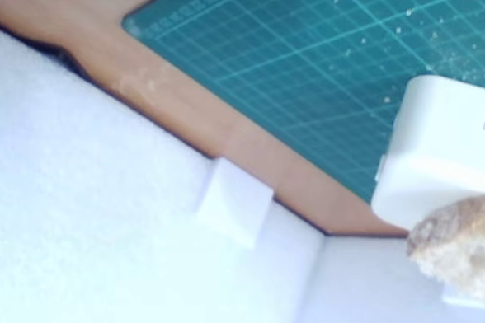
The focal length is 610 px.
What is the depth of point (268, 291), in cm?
69.1
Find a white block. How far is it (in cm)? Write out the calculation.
Pixel: (237, 196)
Endpoints: (218, 230), (249, 174)
Size in the image = √((249 − 218)² + (230 − 174)²) = 64 px
Physical size ≈ 7.2 cm
Depth = focal length × physical size ÷ size in the image = 610 × 7.2 ÷ 64 = 68.6 cm
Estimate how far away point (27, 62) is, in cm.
58.1
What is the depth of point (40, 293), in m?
0.553
